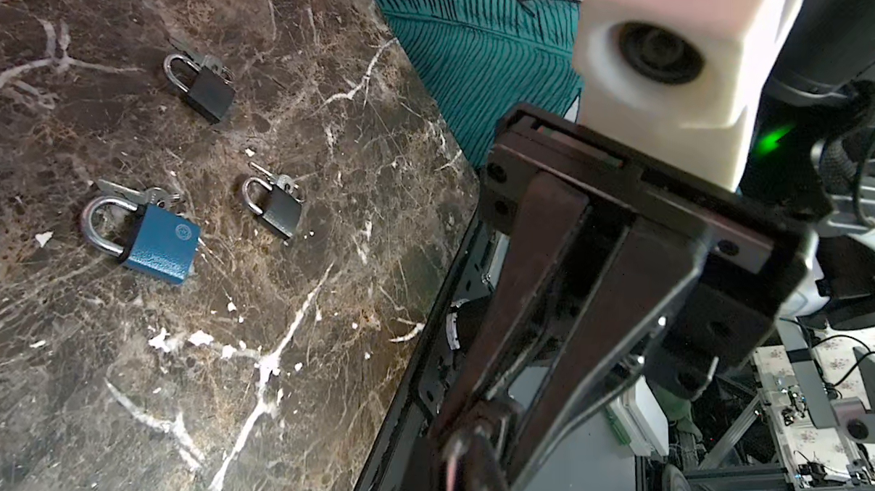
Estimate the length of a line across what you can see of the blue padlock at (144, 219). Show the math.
True size: about 5.2 cm
Opposite edges: (126, 266), (157, 188)
Size in the image = sqrt((157 - 126)^2 + (266 - 188)^2) = 84 px
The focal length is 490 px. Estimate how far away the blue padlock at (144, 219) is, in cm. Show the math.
Distance = focal length * true size / size in the image = 490 * 5.2 / 84 = 30.3 cm
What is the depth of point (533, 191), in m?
0.149
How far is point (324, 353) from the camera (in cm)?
38.1
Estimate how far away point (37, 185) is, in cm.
26.2
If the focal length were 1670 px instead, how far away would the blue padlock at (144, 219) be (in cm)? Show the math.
Distance = focal length * true size / size in the image = 1670 * 5.2 / 84 = 103.4 cm
